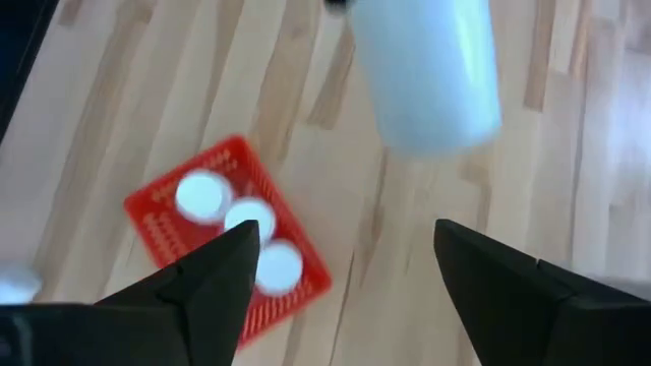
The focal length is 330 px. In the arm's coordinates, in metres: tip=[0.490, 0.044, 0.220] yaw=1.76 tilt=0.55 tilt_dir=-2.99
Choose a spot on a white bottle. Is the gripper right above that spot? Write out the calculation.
White bottle: at (423, 39)
Spot straight below the gripper: (328, 243)
Offset right in the picture ≈ 0.015 m
Offset up in the picture ≈ 0.052 m
Picture right, in the arm's axes = (cos(yaw), sin(yaw)) = (cos(1.76), sin(1.76)) = (-0.188, 0.982)
Picture up, in the arm's axes = (-sin(yaw), cos(yaw)) = (-0.982, -0.188)
Move = offset right × picture right + offset up × picture up = 0.015 × (-0.188, 0.982) + 0.052 × (-0.982, -0.188) = (-0.054, 0.005) m
Goal = tip + move = (0.490, 0.044) + (-0.054, 0.005) = (0.436, 0.049) m
Length of the move = √((-0.054)² + 0.005²) = 0.054 m
Lined up (within 0.02 m)? 0.054 ≥ 0.02, so no
